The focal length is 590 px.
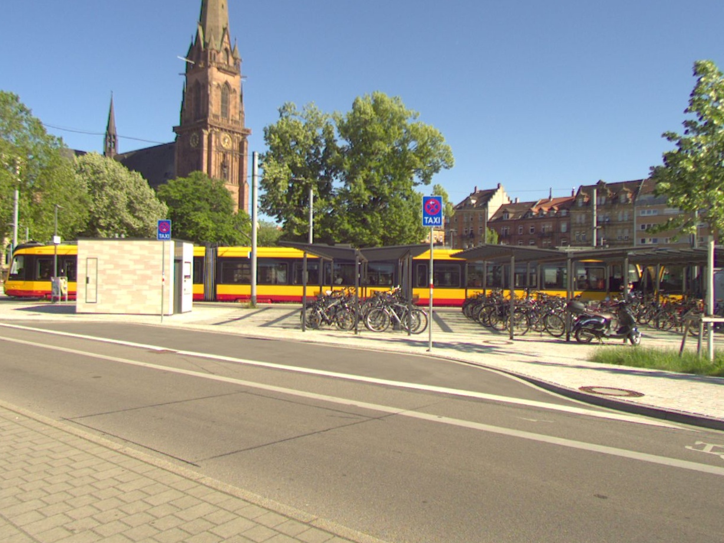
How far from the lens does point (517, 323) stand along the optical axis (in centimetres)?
1749

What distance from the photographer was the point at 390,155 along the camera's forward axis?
198 ft

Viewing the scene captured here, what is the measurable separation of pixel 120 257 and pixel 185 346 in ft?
33.9

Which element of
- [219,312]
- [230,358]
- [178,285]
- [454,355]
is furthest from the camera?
[219,312]

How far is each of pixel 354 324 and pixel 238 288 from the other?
17.7m

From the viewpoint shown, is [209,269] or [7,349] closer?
[7,349]

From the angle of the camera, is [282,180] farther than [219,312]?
Yes

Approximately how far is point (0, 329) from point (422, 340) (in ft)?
40.6

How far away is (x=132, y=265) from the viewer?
2162cm

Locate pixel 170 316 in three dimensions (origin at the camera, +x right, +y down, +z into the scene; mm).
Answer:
(-7271, 1664, 21841)

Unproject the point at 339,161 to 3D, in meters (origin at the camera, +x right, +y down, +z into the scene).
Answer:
(-2.38, -10.91, 60.09)

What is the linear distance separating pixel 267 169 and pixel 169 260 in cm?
4026

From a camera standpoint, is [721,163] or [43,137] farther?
[43,137]

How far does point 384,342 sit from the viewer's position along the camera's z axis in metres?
14.8

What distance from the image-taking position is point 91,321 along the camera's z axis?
62.7 feet

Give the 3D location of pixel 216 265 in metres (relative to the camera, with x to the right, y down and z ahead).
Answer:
(-8.40, -0.36, 33.23)

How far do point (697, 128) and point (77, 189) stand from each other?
6475 centimetres

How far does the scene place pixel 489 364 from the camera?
428 inches

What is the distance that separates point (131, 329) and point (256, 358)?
712 centimetres

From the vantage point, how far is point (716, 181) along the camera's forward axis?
1170cm

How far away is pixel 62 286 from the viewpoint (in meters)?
27.0

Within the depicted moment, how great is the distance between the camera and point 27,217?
197 ft

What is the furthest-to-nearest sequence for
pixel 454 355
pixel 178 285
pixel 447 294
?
pixel 447 294
pixel 178 285
pixel 454 355
